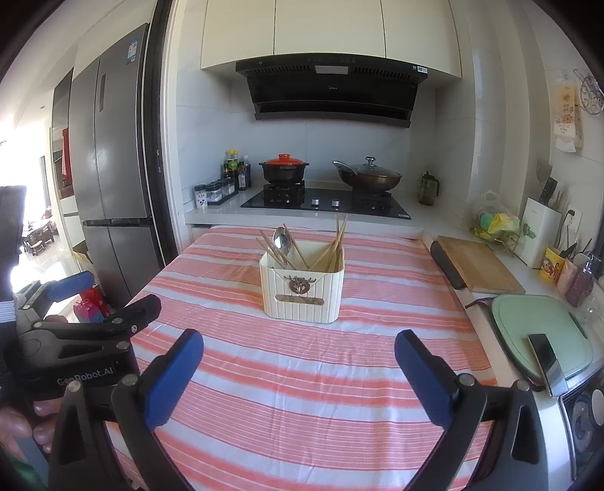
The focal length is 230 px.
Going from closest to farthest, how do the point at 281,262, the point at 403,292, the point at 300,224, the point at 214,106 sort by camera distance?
1. the point at 281,262
2. the point at 403,292
3. the point at 300,224
4. the point at 214,106

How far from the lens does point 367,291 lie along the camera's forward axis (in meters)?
0.563

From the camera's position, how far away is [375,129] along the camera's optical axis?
114.9cm

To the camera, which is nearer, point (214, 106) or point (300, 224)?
point (300, 224)

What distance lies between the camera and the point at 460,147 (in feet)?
2.609

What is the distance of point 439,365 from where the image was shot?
79 millimetres

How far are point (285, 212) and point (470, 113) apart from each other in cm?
96.9

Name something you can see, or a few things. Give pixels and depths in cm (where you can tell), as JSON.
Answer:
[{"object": "wooden cutting board", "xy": [478, 264], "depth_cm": 53.2}, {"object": "metal spoon", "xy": [281, 240], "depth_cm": 52.1}, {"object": "cream utensil holder", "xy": [302, 289], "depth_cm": 43.7}, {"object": "green mat", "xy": [523, 318]}]

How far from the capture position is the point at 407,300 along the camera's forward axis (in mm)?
527

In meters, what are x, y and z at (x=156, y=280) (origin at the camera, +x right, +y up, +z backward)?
(-0.420, -0.056, -0.595)

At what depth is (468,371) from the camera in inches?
12.70

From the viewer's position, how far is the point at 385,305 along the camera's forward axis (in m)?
0.515

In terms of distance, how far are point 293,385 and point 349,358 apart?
116 mm

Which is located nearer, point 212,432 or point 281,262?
point 212,432

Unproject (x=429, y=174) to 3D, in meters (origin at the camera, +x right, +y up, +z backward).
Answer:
(0.763, 0.506, -1.126)

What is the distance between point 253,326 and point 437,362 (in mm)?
421

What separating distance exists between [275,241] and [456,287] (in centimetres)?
48.7

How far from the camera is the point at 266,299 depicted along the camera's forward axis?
18.55 inches
